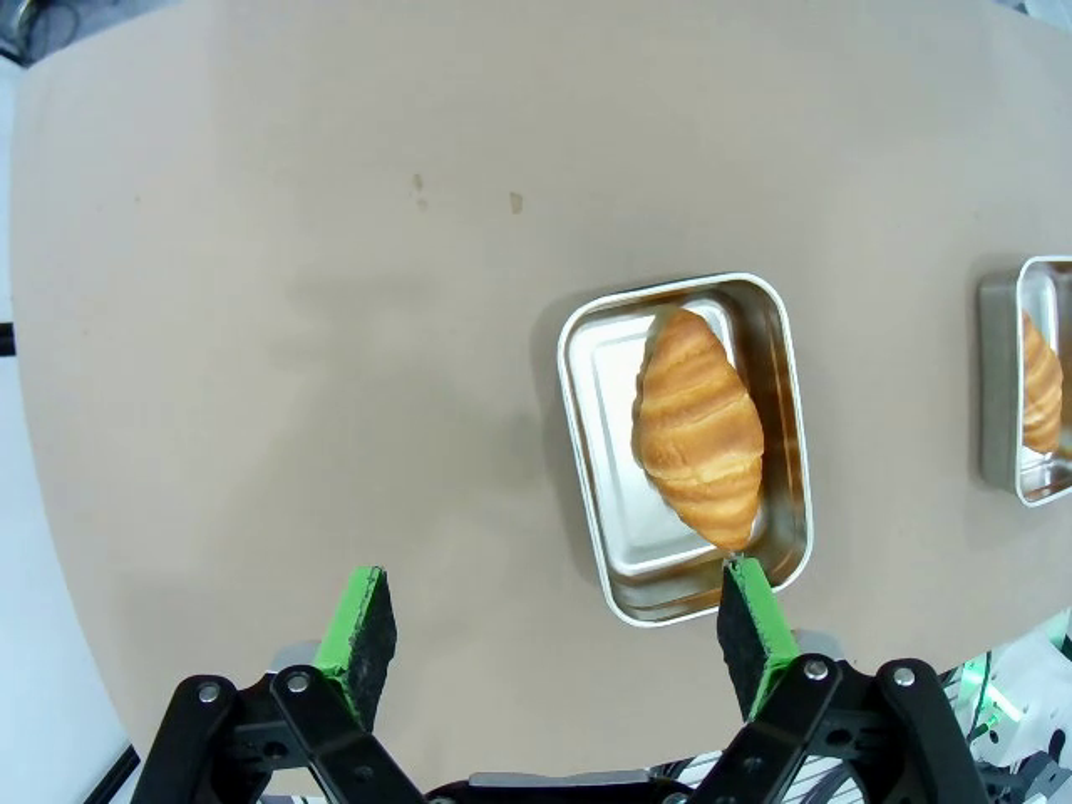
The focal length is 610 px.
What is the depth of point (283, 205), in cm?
33.0
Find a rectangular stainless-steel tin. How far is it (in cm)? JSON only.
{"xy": [1035, 292], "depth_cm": 37.1}
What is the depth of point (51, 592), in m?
0.788
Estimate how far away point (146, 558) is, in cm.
35.3
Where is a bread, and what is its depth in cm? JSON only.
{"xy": [697, 419], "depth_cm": 32.0}
